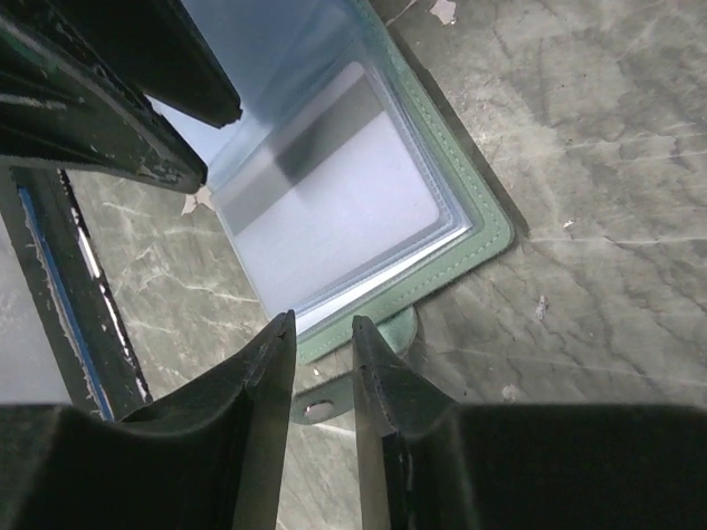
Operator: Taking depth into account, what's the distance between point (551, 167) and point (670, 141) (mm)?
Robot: The distance is about 26 mm.
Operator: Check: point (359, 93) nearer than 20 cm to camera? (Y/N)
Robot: Y
